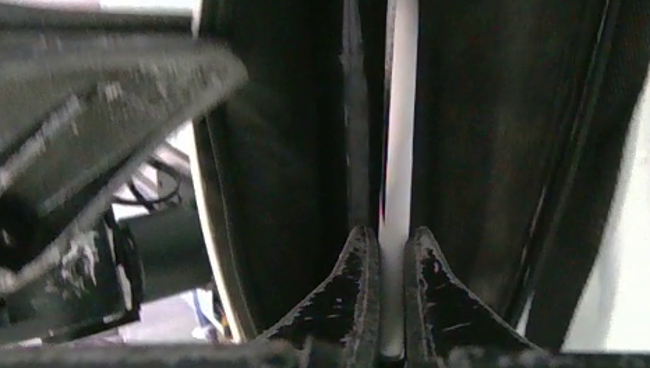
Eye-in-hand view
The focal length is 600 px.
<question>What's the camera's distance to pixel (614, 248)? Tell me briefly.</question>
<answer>Around 19.4cm.</answer>
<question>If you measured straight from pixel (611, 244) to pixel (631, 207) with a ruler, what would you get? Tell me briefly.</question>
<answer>Approximately 1.6cm.</answer>
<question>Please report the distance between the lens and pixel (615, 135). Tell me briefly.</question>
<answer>18.6cm from the camera.</answer>
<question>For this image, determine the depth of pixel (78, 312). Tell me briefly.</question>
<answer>Roughly 37.4cm from the viewpoint.</answer>
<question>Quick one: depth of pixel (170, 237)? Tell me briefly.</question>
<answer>Estimated at 42.4cm.</answer>
